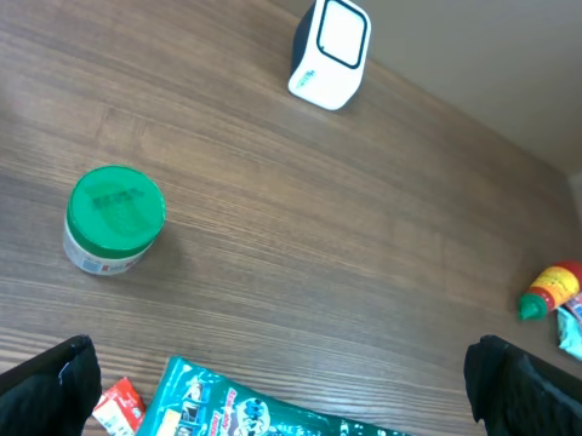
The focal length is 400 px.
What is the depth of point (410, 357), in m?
0.484
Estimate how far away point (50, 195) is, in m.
0.339
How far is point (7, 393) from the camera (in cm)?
6.7
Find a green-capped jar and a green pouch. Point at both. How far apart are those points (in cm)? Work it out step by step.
Green-capped jar: at (114, 218), depth ≈ 27.8 cm
Green pouch: at (204, 406), depth ≈ 32.4 cm
Difference in the image plane ≈ 16.4 cm
Depth difference = 32.4 − 27.8 = 4.6 cm
Straight-line distance = √(difference in the image plane² + depth difference²) = √(16.4² + 4.6²) = 17.0 cm
